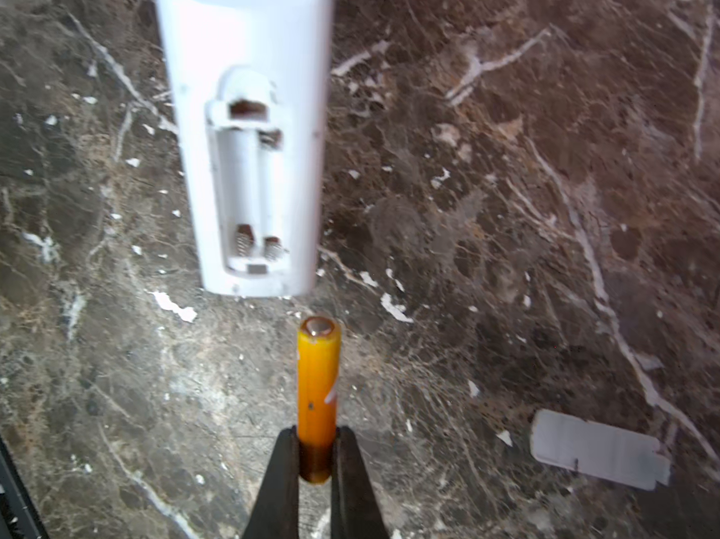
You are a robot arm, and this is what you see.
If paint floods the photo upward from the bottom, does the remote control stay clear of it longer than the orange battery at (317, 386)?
yes
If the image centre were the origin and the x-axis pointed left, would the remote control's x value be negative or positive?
positive
